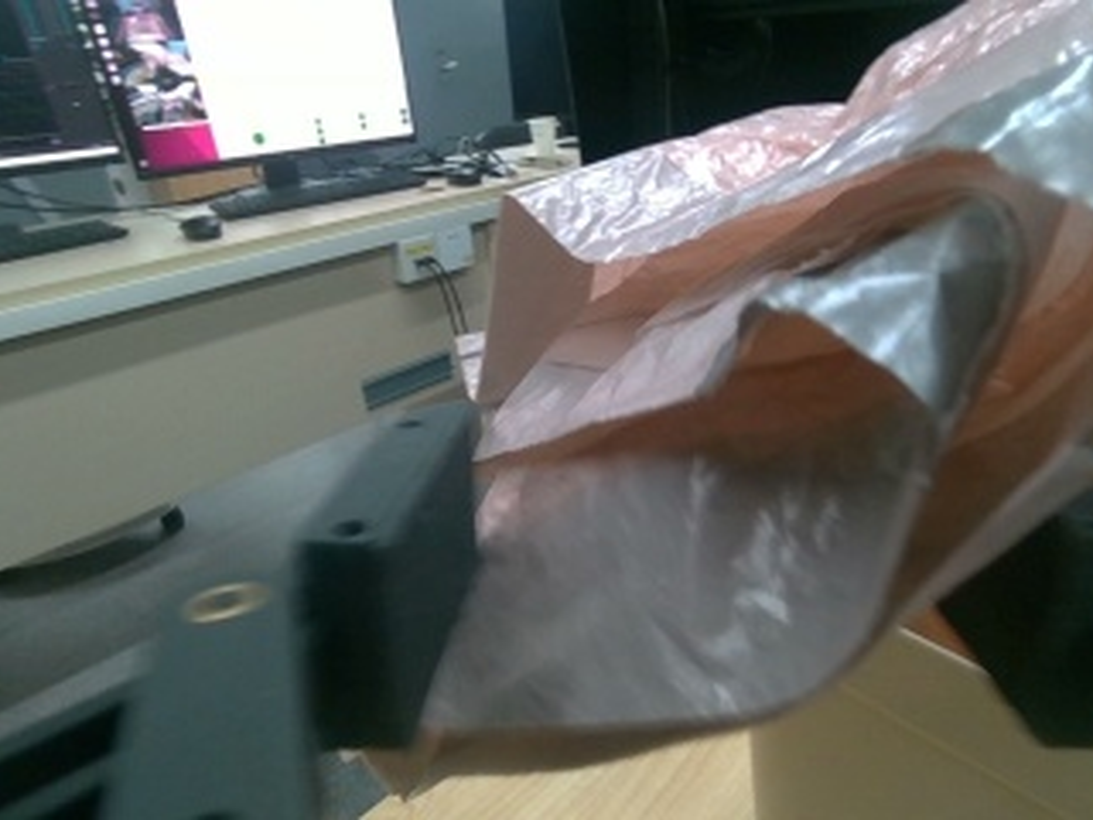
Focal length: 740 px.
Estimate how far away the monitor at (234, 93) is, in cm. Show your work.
Actual size ≈ 59.3 cm
Edges: (111, 93), (404, 93)
Size in the image = 404 - 111 = 293 px
Depth = focal length * actual size / size in the image = 740 * 59.3 / 293 = 149.8 cm
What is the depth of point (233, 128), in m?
1.523
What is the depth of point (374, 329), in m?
1.491
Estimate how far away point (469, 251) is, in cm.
156.7
